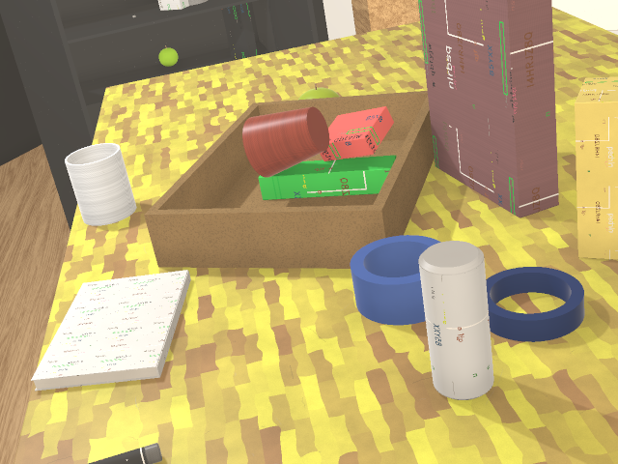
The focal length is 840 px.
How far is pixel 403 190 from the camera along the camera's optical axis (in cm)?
103.1

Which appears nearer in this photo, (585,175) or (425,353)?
(425,353)

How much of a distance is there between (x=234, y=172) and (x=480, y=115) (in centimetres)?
39.3

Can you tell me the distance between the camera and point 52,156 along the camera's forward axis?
8.370ft

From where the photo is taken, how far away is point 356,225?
3.111 feet

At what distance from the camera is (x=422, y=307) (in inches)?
33.45

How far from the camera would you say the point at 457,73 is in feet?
3.466

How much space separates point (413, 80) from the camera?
1.570 meters

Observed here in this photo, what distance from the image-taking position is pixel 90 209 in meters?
1.199

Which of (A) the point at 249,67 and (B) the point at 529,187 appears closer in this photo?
(B) the point at 529,187

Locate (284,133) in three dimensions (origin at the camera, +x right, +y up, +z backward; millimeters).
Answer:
(-32, 128, -1097)

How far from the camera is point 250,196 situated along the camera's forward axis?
120.5 cm

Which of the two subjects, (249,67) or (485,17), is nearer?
(485,17)

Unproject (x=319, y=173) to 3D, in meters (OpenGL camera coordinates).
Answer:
(0.014, 0.080, -1.148)

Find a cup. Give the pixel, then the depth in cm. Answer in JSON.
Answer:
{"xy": [284, 139], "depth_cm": 109.8}

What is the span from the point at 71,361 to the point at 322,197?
0.436 m

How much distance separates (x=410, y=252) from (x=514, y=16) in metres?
0.277

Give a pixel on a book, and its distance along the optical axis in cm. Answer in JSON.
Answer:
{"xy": [115, 332], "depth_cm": 90.8}

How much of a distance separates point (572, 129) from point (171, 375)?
71.9cm
